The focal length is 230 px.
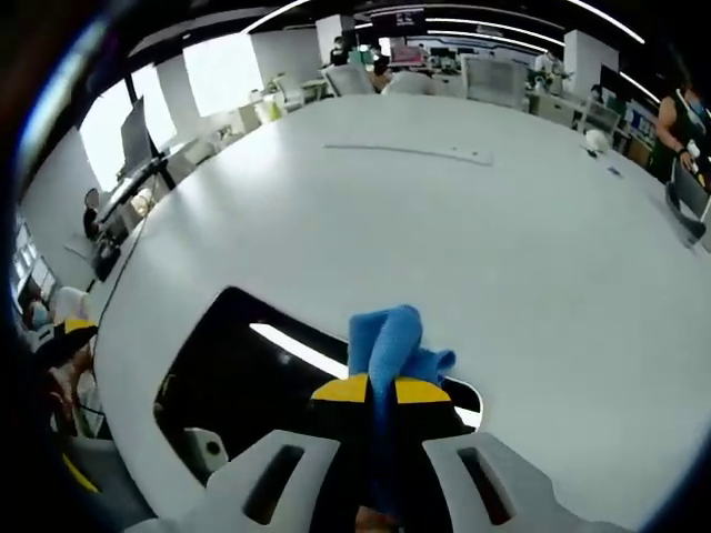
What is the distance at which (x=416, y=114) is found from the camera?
1.567 feet

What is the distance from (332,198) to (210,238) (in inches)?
6.75

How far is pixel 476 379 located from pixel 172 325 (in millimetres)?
274

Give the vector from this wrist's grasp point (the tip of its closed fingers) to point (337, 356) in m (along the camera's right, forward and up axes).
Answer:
(-0.032, 0.012, 0.002)

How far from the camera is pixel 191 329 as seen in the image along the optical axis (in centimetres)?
16.8

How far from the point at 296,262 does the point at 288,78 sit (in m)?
3.701

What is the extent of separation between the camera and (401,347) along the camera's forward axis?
109 mm

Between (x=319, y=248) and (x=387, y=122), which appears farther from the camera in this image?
(x=387, y=122)

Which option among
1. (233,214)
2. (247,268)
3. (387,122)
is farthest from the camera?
(387,122)

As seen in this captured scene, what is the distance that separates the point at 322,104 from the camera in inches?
28.98

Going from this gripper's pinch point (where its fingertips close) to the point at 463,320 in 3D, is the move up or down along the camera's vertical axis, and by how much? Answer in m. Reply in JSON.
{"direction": "up", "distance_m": 0.022}

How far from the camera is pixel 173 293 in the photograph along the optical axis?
201mm

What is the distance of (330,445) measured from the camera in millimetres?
54

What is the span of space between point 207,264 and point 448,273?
0.824ft

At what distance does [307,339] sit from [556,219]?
281mm

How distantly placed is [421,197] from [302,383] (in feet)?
0.695

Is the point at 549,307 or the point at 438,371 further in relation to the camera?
the point at 549,307

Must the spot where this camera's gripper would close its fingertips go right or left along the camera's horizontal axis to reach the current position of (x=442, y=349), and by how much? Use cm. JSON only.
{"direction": "right", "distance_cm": 3.4}

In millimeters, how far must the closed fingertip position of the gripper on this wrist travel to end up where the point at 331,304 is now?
66

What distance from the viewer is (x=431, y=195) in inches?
9.48

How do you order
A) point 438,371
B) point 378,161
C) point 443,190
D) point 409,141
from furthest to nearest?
point 409,141 > point 378,161 > point 443,190 > point 438,371

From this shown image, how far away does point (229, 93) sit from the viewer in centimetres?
305.6

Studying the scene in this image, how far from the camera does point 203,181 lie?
1.353 ft

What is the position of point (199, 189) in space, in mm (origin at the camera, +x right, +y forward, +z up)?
(-374, 386, 180)

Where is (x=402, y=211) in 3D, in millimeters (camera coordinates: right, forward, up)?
(32, 229, 61)

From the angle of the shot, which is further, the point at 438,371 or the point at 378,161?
the point at 378,161

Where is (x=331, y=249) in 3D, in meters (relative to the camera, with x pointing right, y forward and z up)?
(-0.035, 0.207, 0.020)
